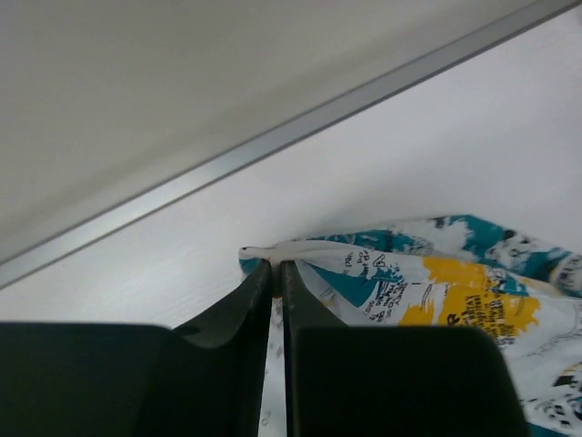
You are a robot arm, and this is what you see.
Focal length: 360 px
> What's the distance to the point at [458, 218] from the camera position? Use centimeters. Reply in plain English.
Along the camera's viewing axis, the point at [458, 218] is 35.8 cm out.
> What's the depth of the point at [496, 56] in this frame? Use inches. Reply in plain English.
The camera is separated from the point at [496, 56] by 16.1 in.
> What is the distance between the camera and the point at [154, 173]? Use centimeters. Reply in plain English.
Measured from the camera, the point at [154, 173] is 33.8 cm away.
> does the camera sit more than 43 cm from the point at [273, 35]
no
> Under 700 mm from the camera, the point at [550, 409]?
yes
